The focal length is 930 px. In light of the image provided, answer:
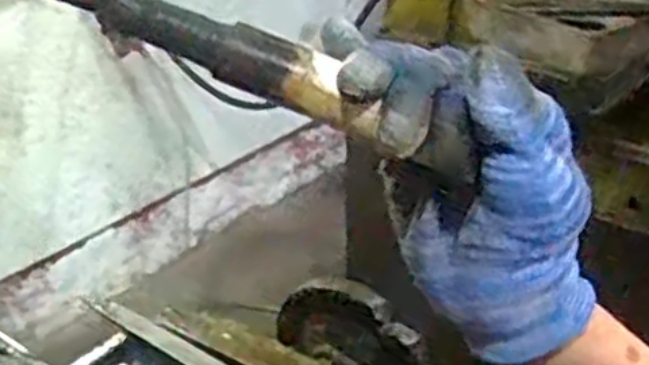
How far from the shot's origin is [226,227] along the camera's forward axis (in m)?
2.474

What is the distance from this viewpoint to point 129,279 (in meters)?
2.276

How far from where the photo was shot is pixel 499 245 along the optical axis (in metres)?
0.328

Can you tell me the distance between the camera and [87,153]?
6.710 ft

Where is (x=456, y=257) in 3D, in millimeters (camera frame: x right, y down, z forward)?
(49, 28, 344)

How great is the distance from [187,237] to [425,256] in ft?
6.664

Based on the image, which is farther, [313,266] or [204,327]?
[313,266]

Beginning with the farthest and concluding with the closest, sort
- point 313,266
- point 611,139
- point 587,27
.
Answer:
point 313,266, point 611,139, point 587,27

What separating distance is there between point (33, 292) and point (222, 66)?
5.872 ft

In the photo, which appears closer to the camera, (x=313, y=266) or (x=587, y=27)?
(x=587, y=27)

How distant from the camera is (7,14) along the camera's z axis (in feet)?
5.888

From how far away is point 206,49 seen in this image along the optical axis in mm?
367

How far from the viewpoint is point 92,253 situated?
2.134 m

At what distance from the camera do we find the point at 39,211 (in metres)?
1.938

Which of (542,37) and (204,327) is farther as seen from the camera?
(542,37)

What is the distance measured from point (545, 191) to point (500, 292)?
0.049m

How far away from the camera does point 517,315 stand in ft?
1.133

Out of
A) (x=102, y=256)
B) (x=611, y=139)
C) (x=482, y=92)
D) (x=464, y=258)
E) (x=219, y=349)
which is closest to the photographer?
(x=482, y=92)

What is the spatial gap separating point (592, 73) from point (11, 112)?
1.158 metres

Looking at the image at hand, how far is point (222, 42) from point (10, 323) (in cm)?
179.3

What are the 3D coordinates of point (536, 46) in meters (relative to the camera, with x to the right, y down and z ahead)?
(0.298, -0.191, 1.305)

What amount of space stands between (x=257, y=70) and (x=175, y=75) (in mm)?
1769

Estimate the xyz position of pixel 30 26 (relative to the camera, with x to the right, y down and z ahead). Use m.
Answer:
(-0.578, -0.307, 1.856)
